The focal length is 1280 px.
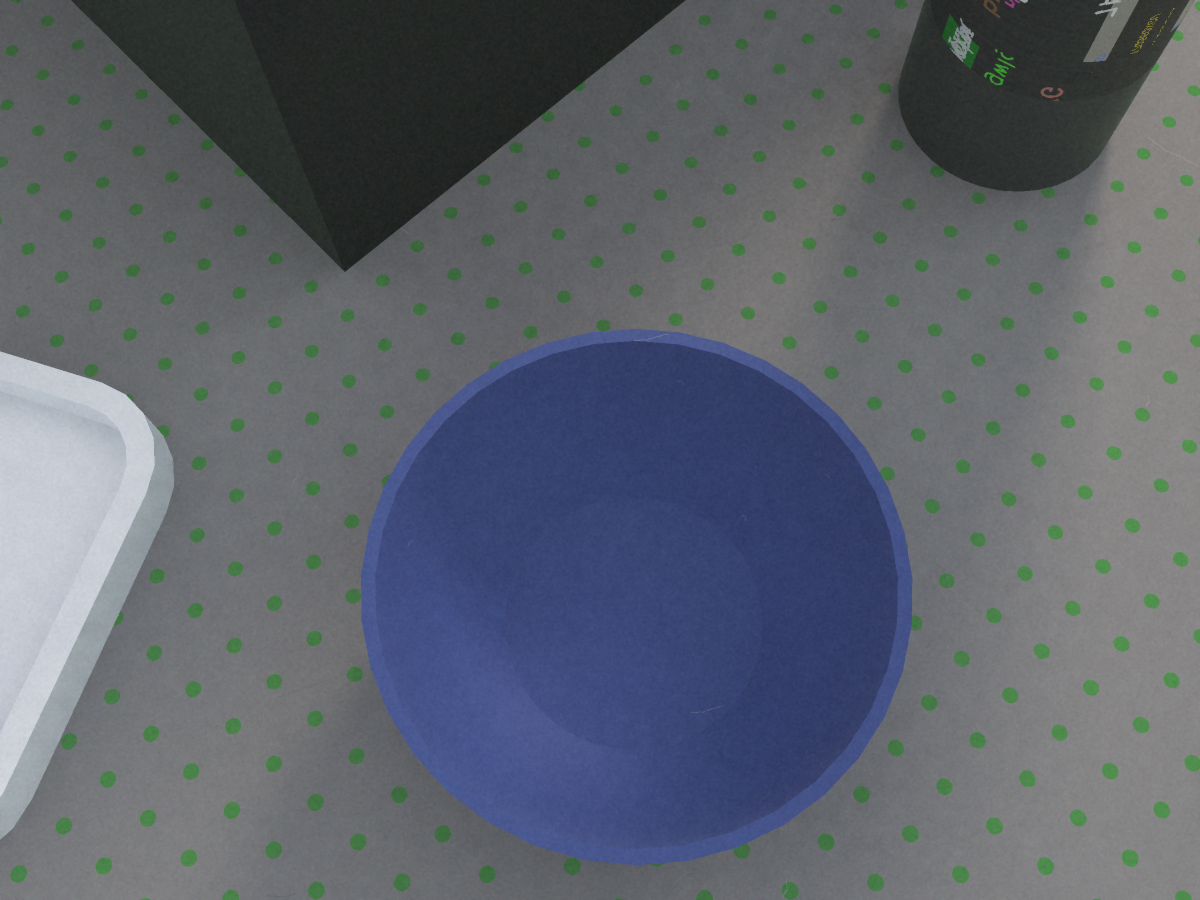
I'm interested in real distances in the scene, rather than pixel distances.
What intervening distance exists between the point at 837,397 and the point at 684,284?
1.98 inches

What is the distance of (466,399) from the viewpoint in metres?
0.282

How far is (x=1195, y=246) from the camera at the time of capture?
1.118 ft

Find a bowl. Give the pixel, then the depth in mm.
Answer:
[636,596], 304 mm

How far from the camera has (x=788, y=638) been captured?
0.295 metres

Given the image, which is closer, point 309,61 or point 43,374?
point 309,61

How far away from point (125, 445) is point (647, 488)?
5.17 inches

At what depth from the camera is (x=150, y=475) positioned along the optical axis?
306mm

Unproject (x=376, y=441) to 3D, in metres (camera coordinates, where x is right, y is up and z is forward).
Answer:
(-0.057, 0.002, 0.324)

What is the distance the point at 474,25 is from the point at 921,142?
0.128 m

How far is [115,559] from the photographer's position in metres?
0.299

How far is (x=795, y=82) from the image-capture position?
0.362 meters

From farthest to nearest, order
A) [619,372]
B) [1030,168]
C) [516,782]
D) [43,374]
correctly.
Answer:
[1030,168], [43,374], [619,372], [516,782]

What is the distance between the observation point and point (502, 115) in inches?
13.53

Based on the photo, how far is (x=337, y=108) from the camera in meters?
0.290

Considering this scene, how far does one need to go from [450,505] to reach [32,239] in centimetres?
14.8

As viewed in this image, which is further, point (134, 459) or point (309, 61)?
point (134, 459)

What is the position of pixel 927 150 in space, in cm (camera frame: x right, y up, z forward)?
(9.0, 8.2, 35.0)
